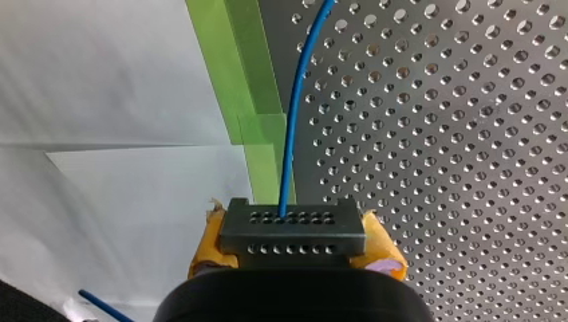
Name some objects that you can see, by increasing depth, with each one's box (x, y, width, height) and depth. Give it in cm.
- green tape: [186, 0, 99, 204], 29.5 cm
- perforated metal sheet: [260, 0, 308, 321], 31.5 cm
- white paper sheet: [0, 0, 229, 149], 33.3 cm
- white paper sheet: [0, 146, 252, 175], 44.0 cm

